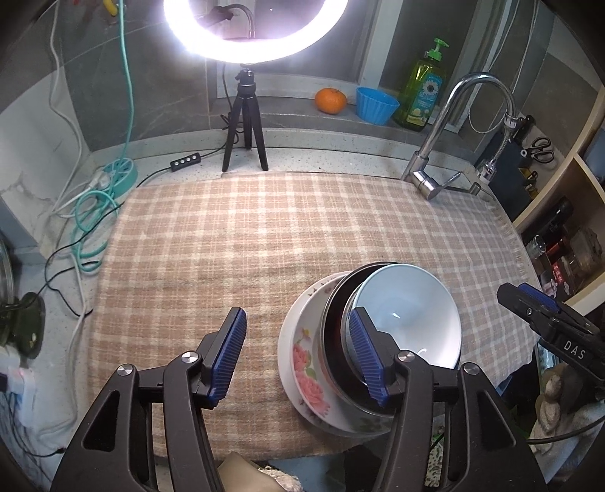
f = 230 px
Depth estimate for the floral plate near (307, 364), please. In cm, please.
20.3
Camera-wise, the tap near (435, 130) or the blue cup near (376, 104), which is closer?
tap
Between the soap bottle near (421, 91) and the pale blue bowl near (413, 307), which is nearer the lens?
pale blue bowl
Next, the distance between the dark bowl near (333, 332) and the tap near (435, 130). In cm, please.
41.6
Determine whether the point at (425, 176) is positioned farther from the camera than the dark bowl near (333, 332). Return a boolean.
True
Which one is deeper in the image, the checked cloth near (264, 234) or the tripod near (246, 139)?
tripod
